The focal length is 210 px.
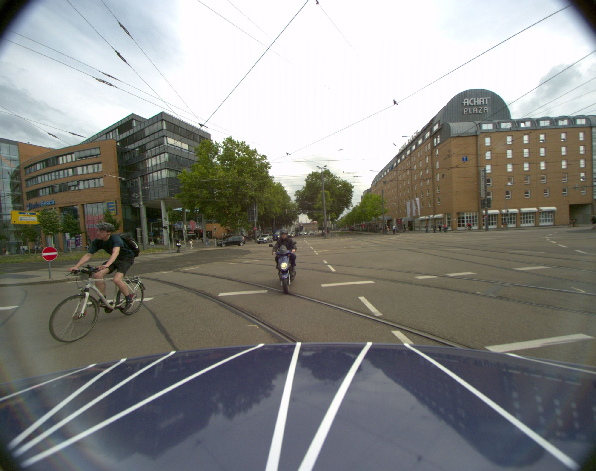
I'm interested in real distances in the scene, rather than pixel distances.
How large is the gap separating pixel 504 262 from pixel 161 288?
45.6ft

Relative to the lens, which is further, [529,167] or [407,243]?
[529,167]

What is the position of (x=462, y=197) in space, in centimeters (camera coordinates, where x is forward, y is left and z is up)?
(4302, -3356, 822)

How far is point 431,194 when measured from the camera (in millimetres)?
51530

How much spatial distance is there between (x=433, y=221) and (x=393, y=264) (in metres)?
51.2

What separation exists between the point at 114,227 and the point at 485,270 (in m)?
49.8

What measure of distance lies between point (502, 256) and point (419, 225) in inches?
2146

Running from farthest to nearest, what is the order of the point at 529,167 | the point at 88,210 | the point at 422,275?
the point at 88,210
the point at 529,167
the point at 422,275

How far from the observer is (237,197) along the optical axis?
129 ft

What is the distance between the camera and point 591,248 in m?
11.4

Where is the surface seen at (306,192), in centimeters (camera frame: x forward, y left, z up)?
(6177, -228, 1341)

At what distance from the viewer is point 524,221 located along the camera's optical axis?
4551 cm

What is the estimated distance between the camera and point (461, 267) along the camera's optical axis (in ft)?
28.1

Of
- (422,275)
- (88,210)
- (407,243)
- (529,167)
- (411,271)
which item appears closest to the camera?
(422,275)

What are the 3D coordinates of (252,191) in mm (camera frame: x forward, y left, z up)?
(39031, 8720, 8686)

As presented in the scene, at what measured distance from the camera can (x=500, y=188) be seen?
4303 cm

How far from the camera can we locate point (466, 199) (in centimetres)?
4304

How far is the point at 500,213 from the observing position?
43.0 m

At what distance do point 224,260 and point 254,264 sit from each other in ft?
12.5

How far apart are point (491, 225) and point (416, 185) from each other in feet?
69.6

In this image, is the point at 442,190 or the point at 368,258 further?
the point at 442,190

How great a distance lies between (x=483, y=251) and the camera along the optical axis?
12576 millimetres

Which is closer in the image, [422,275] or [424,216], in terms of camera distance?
[422,275]
